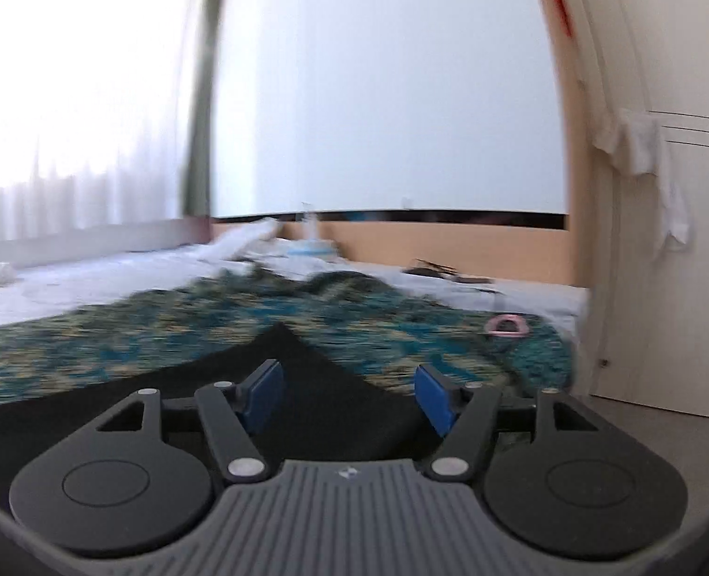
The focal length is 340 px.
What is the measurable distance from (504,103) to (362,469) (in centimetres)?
75.4

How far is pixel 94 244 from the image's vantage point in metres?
1.292

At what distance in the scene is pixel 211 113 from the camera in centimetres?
147.1

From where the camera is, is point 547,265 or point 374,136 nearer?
point 547,265

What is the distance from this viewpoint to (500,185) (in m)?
0.650

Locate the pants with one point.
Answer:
[279, 353]

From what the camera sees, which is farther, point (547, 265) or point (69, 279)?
point (69, 279)

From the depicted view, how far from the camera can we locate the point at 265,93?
3.741 feet

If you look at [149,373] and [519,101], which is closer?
[149,373]

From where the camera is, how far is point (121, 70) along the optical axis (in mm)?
1198

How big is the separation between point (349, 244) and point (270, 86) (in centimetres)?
70.7

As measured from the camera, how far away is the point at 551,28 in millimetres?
486

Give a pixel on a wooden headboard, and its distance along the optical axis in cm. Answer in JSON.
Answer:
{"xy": [447, 246], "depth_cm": 75.1}

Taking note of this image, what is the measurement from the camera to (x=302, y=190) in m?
1.065

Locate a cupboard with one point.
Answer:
[657,265]

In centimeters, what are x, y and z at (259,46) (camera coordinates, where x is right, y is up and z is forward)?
(-38.2, 98.0, 113.5)

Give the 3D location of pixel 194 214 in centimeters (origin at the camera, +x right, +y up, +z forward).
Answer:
(-81.7, 37.6, 162.6)

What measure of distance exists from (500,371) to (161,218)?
1707mm

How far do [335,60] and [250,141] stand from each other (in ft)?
1.672

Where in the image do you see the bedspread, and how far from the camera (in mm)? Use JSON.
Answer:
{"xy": [166, 331], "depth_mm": 383}

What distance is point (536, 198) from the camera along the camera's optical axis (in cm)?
60.2
